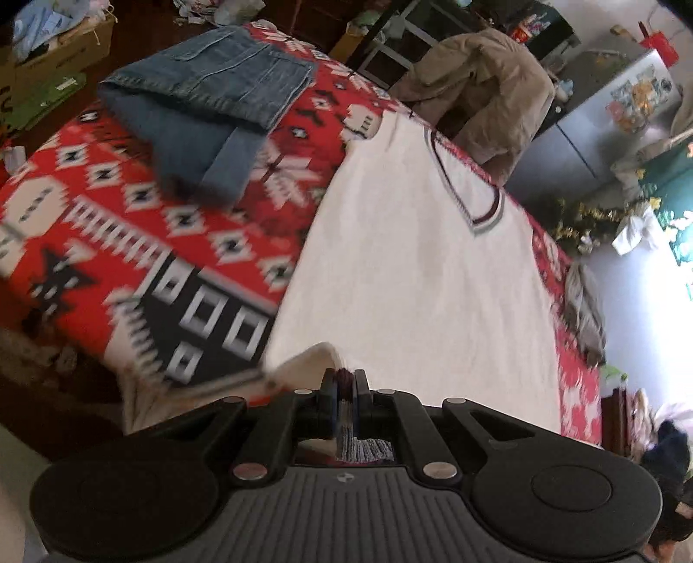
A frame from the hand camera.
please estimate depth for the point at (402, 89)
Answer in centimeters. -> About 105.0 cm.
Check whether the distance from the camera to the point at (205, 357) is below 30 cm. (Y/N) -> Y
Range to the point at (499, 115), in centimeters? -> It's about 87.6 cm away.
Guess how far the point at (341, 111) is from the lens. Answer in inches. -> 15.2 in.
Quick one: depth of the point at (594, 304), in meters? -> Roughly 0.574 m from the viewpoint.
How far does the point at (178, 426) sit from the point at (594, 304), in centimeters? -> About 79.0 cm, straight-line.
